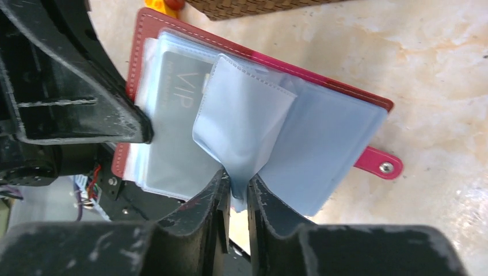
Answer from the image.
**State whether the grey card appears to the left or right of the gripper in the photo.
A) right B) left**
B

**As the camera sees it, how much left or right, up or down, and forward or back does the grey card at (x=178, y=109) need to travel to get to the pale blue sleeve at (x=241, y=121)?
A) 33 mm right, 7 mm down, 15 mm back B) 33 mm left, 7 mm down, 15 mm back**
A

